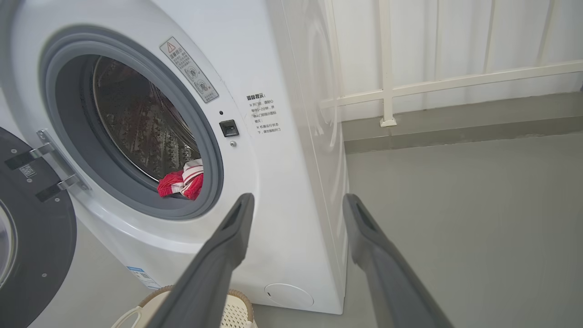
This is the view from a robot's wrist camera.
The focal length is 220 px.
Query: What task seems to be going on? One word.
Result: Laundry
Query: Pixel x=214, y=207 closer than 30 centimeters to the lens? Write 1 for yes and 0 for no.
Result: 0
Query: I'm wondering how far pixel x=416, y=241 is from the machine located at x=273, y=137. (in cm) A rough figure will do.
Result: That's roughly 54 centimeters.
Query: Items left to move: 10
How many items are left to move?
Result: There are 10 items left to move.
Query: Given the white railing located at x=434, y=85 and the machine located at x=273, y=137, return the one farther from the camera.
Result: Farther: the white railing
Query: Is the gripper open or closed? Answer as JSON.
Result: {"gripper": "open"}
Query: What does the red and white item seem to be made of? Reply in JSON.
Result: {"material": "fabric"}
